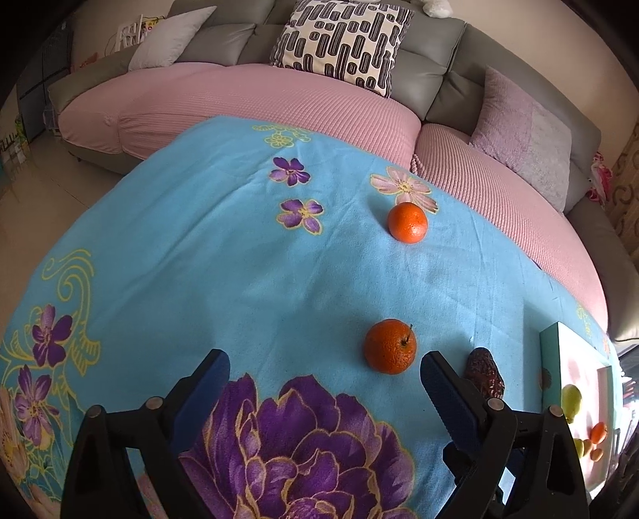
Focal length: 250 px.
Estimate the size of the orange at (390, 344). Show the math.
Real size ≈ 3.3 cm
Edges: (384, 373), (396, 319)
Size in pixels = sqrt((396 - 384)^2 + (373 - 319)^2) = 55 px
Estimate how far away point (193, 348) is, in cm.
12.3
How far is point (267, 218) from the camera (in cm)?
18.6
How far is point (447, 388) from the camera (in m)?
0.08
